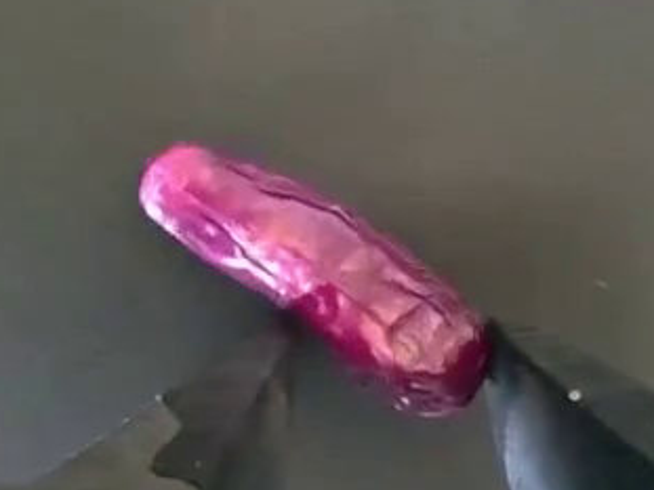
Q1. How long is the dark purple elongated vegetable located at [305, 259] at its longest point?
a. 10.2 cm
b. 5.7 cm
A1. b

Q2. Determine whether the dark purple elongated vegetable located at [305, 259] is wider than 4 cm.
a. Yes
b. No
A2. b

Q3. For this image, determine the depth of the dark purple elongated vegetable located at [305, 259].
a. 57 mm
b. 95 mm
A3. b

